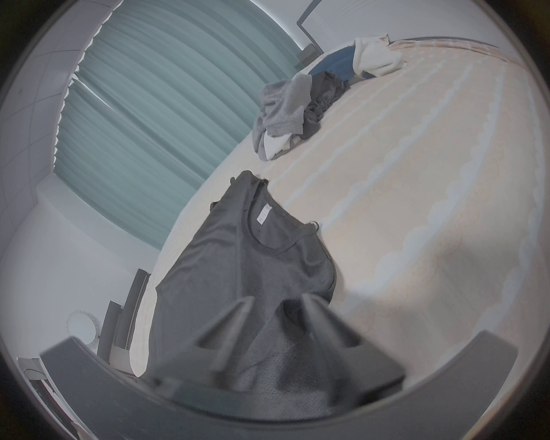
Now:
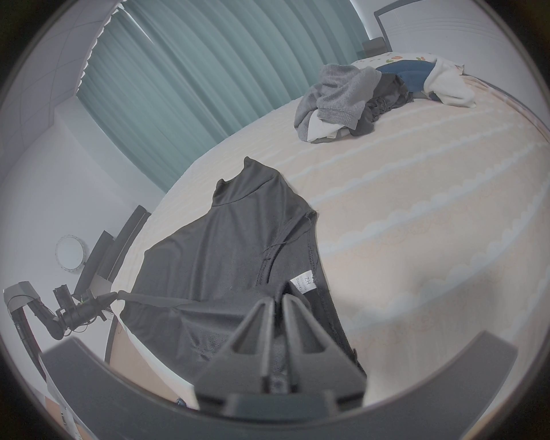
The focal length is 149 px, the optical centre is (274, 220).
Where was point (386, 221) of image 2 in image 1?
[348, 197]
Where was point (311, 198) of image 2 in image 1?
[282, 204]
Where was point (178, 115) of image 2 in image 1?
[154, 173]
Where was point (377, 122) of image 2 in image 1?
[322, 119]
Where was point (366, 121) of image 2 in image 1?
[310, 122]
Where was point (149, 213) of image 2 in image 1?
[149, 274]
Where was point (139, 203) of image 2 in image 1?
[139, 267]
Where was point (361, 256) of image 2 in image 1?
[334, 237]
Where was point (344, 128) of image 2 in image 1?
[294, 136]
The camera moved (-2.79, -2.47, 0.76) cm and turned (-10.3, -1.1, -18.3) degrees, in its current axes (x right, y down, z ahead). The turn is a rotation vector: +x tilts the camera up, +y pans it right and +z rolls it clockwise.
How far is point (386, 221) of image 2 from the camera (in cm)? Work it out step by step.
Same point in image 1: (348, 197)
Lens distortion: too large to triangulate
Estimated depth ≈ 13.2 cm
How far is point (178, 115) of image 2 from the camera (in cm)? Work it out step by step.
Same point in image 1: (154, 173)
Lens distortion: too large to triangulate
Estimated depth ≈ 120.7 cm
